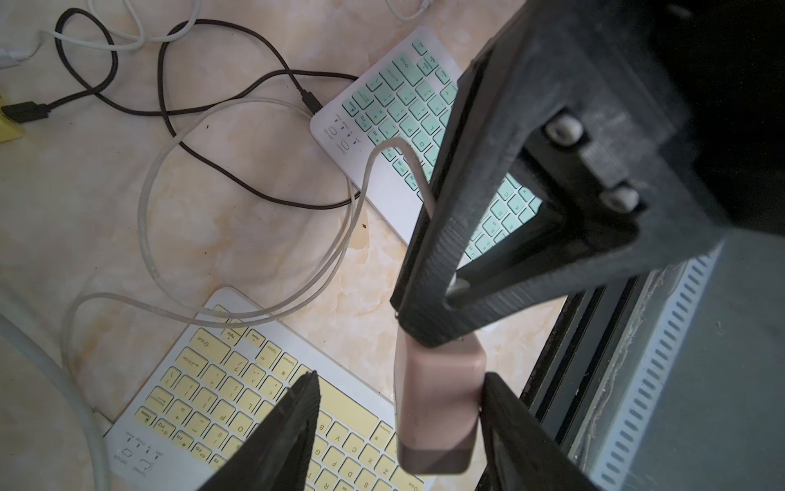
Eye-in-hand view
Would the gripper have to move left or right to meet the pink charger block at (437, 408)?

right

